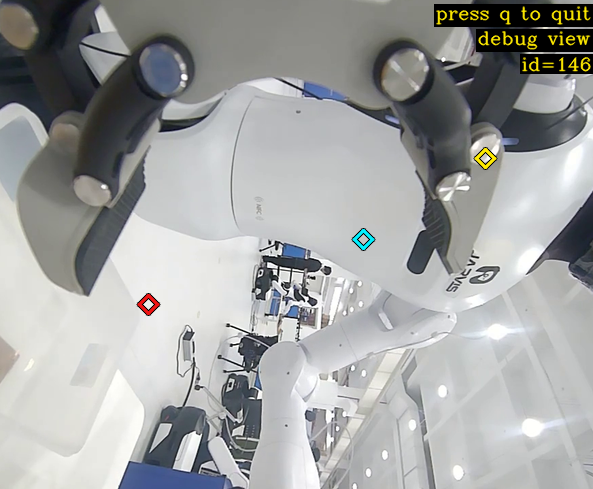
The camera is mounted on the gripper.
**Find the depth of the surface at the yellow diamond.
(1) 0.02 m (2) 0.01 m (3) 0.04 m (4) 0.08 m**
(4)

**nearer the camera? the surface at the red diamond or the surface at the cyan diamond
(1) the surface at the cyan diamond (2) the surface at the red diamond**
(1)

